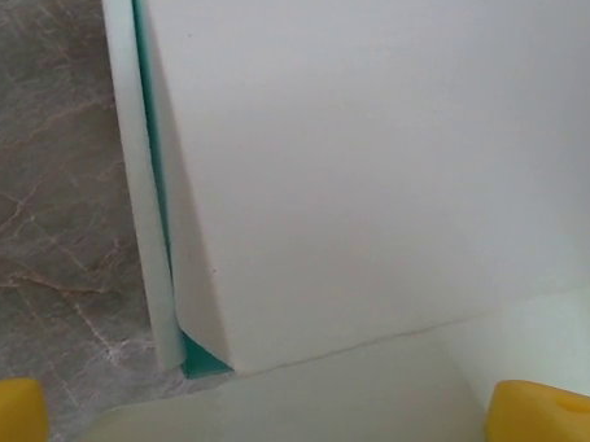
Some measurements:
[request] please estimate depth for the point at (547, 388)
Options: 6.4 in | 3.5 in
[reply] 3.5 in
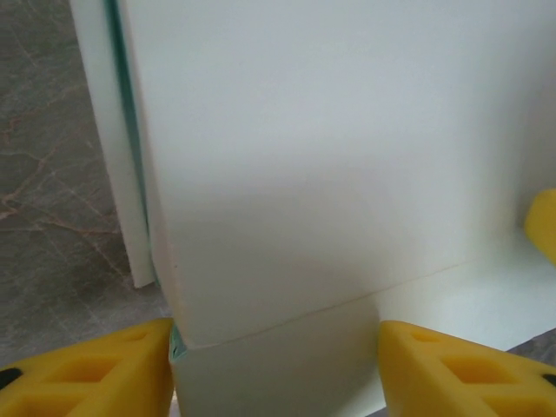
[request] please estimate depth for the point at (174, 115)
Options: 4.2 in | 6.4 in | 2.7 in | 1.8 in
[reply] 2.7 in
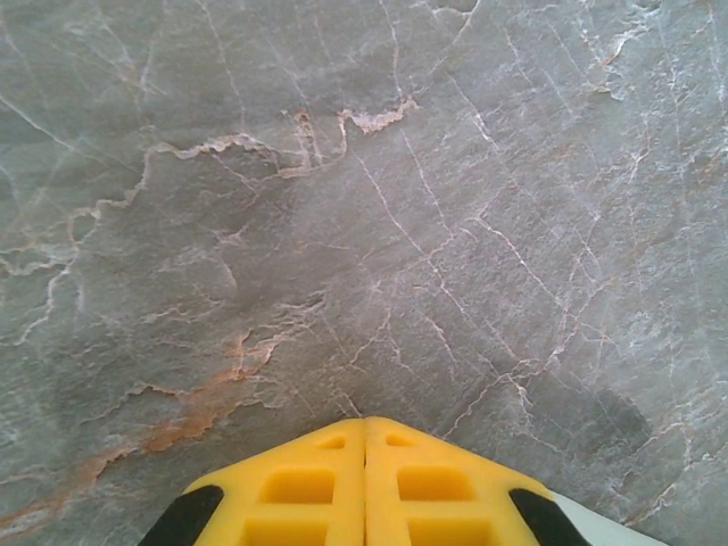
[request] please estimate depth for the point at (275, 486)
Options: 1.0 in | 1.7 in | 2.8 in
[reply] 2.8 in
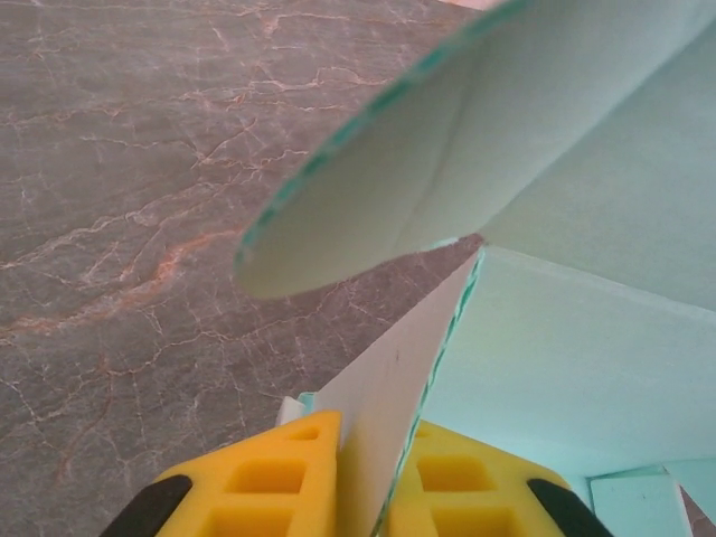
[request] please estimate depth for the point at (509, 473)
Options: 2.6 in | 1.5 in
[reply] 2.6 in
